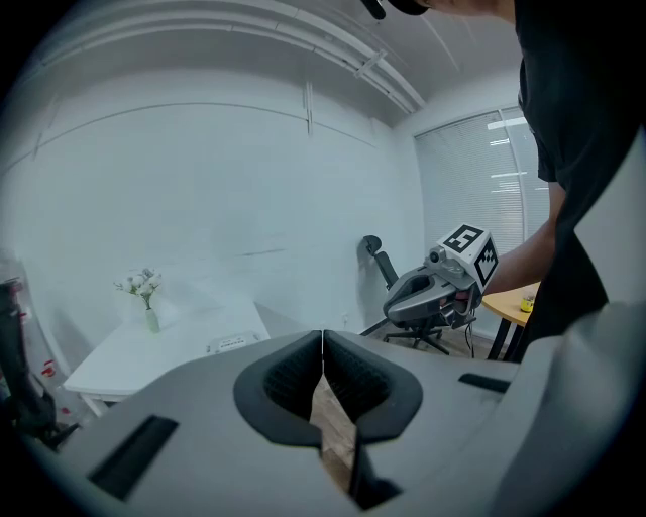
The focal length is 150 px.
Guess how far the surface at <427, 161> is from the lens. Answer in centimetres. 170.3 centimetres.
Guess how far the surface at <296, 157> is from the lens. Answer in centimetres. 118.5 centimetres.
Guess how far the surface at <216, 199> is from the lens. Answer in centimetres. 89.0 centimetres.
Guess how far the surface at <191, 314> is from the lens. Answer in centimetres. 79.7 centimetres.
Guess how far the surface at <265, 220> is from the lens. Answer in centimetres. 109.5 centimetres.
